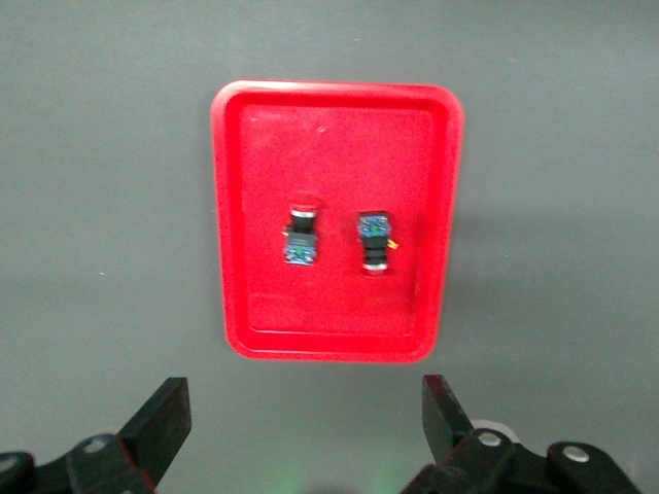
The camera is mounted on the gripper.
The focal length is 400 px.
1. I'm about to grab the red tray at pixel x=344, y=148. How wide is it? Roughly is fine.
Measured across, the red tray at pixel x=344, y=148 comes to 27 cm.
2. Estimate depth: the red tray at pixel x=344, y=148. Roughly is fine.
The distance from the camera to the red tray at pixel x=344, y=148 is 45 cm.
